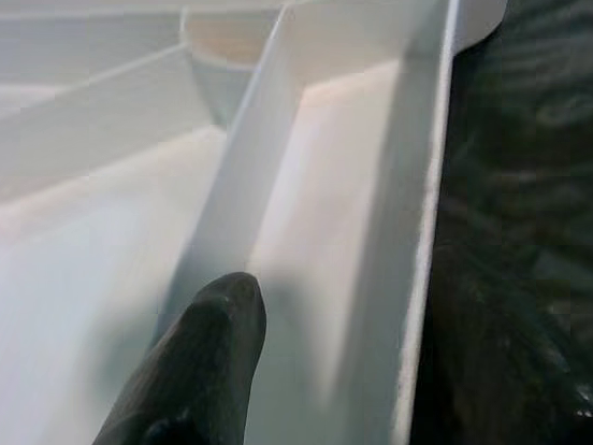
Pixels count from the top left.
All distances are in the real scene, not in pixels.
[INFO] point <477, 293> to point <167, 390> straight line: 5.1 cm
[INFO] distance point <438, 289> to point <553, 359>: 2.5 cm
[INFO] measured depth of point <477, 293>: 7.3 cm
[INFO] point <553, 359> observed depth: 6.0 cm
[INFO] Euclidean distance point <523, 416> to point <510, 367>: 0.7 cm
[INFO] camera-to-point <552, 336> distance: 6.5 cm
